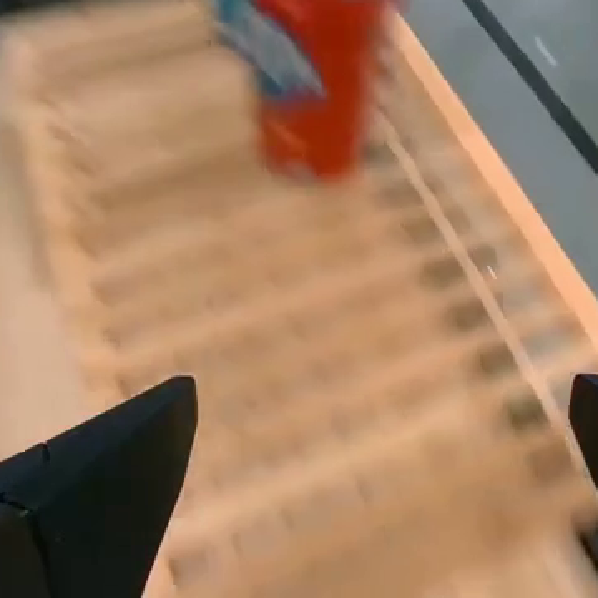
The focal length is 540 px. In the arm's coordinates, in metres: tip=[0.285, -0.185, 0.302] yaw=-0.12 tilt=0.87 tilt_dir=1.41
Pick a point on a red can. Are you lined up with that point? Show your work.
Red can: at (313, 39)
Where the gripper would land, going straight down: (348, 507)
Offset right in the image ≈ -0.021 m
Offset up in the image ≈ 0.156 m
Image right, in the arm's axes = (cos(yaw), sin(yaw)) = (cos(-0.12), sin(-0.12)) = (0.993, -0.120)
Image up, in the arm's axes = (-sin(yaw), cos(yaw)) = (0.120, 0.993)
Move = offset right × image right + offset up × image up = -0.021 × (0.993, -0.120) + 0.156 × (0.120, 0.993) = (-0.002, 0.157) m
Goal = tip + move = (0.285, -0.185) + (-0.002, 0.157) = (0.283, -0.028) m
Distance to move = √((-0.002)² + 0.157²) = 0.157 m
Lined up (within 0.02 m)? 0.157 ≥ 0.02, so no
